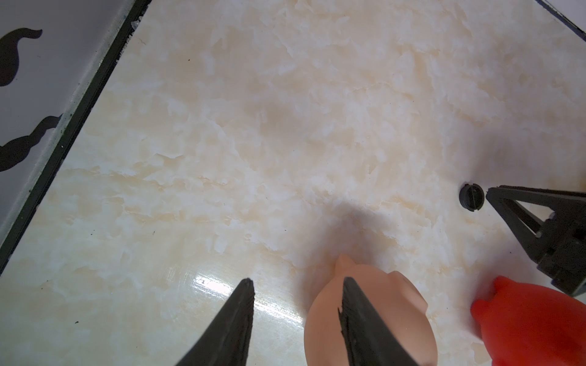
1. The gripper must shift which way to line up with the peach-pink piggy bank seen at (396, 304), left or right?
right
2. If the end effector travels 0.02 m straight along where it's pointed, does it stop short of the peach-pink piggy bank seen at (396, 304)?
yes
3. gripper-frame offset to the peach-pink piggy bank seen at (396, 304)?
0.082 m right, 0.073 m down and 0.041 m forward
